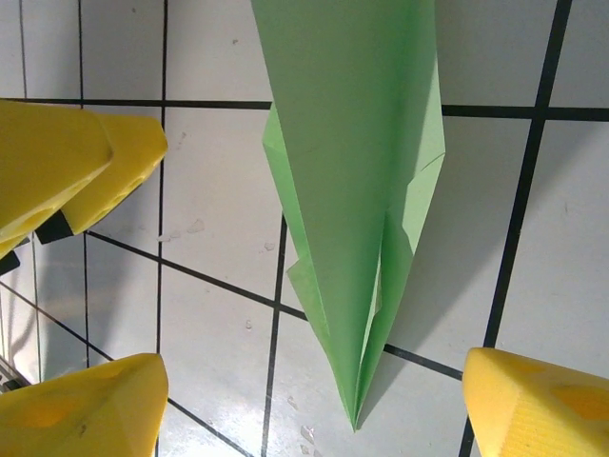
**The spot at (216,164) or the spot at (387,193): which one is nearer the camera?
[a] the spot at (387,193)
[b] the spot at (216,164)**
a

**please estimate depth for the spot at (346,37)
[a] 6 centimetres
[b] 42 centimetres
[c] 22 centimetres
[d] 11 centimetres**
d

**how far is it the spot at (363,312) to the spot at (75,365)
[a] 32 centimetres
[b] 49 centimetres
[c] 77 centimetres
[d] 20 centimetres**
a

**The spot at (447,152) is how far from the camera?
[a] 30 centimetres
[b] 14 centimetres**
b

**Which of these is closer to the viewer: the spot at (196,342) or the spot at (75,365)?
[a] the spot at (196,342)
[b] the spot at (75,365)**
a

**The spot at (447,152) and the spot at (216,164): distance?
[a] 8 centimetres
[b] 12 centimetres
[c] 5 centimetres
[d] 19 centimetres**
b

**What is the distance between the camera and the spot at (363,312)?
[a] 15 centimetres
[b] 10 centimetres**
a

**Next, the distance between the spot at (346,37) and the spot at (196,342).
[a] 9 centimetres
[b] 42 centimetres
[c] 20 centimetres
[d] 4 centimetres**
c

